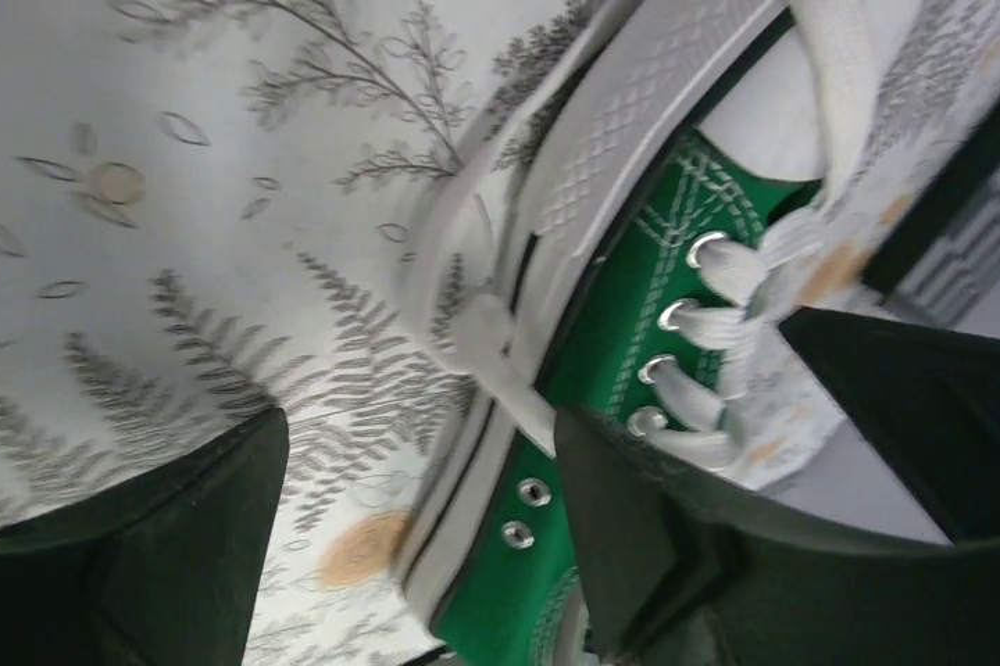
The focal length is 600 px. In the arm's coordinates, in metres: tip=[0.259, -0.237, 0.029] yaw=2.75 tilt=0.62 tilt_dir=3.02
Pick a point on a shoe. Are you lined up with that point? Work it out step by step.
Shoe: at (699, 160)
Spot straight below the gripper: (377, 368)
Error right in the image: about 0.060 m
Error up in the image: about 0.058 m
Image right, in the arm's axes = (cos(yaw), sin(yaw)) = (cos(2.75), sin(2.75)) = (-0.924, 0.382)
Image up, in the arm's axes = (-sin(yaw), cos(yaw)) = (-0.382, -0.924)
Move = error right * image right + error up * image up = 0.060 * (-0.924, 0.382) + 0.058 * (-0.382, -0.924) = (-0.078, -0.031) m
Goal = tip + move = (0.259, -0.237) + (-0.078, -0.031) = (0.181, -0.268) m
Distance to move = sqrt((-0.078)^2 + (-0.031)^2) = 0.084 m
Lined up (within 0.02 m)? 0.084 >= 0.02, so no
